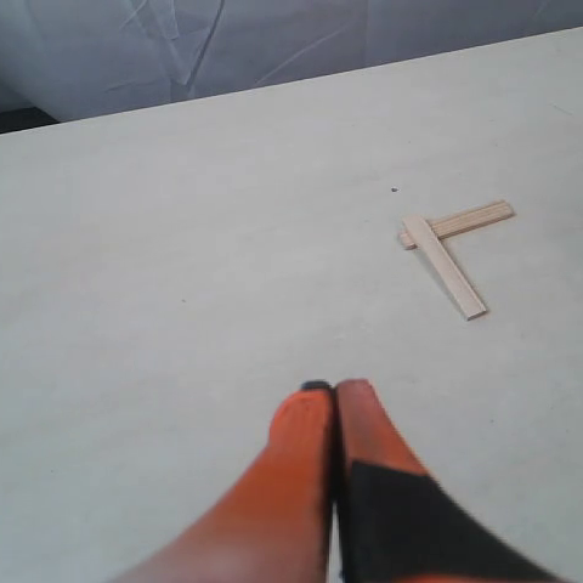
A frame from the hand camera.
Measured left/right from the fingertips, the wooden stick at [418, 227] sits 7.7 cm to the right.
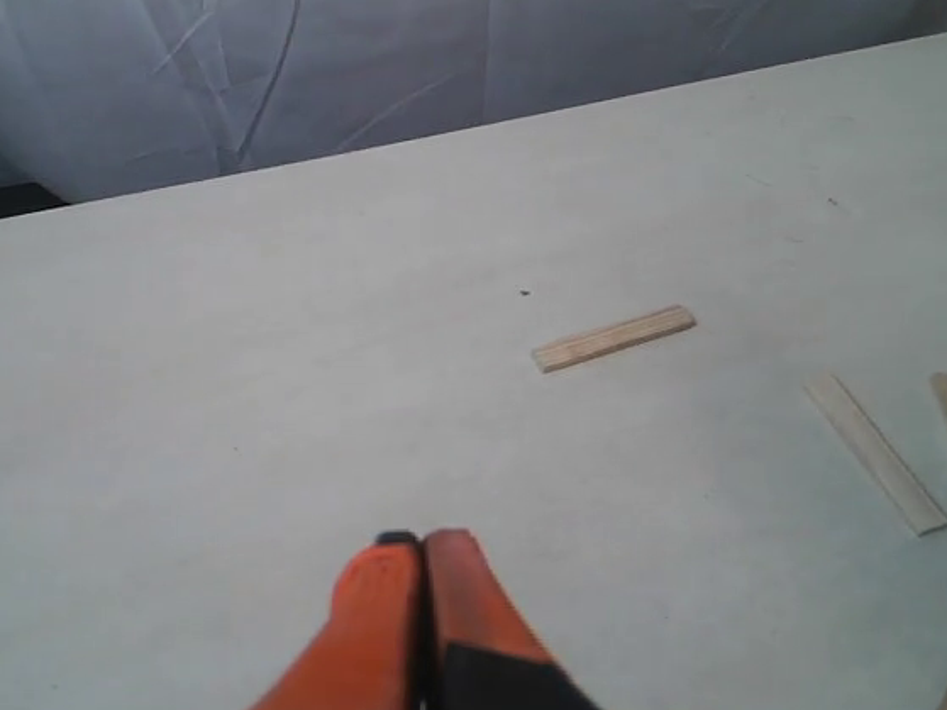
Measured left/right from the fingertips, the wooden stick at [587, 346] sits 10.8 cm to the right.
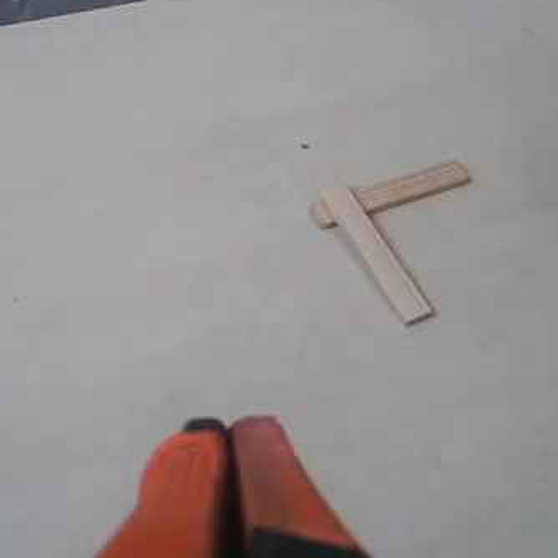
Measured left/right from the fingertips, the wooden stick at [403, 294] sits 10.5 cm to the right.
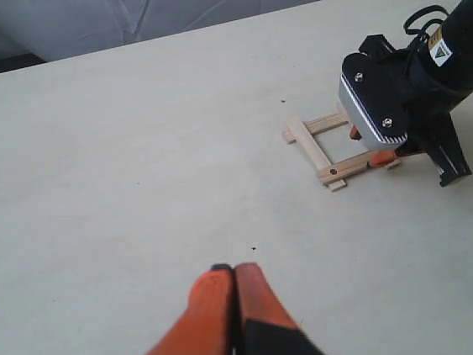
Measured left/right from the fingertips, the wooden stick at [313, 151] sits 9.8 cm to the right.
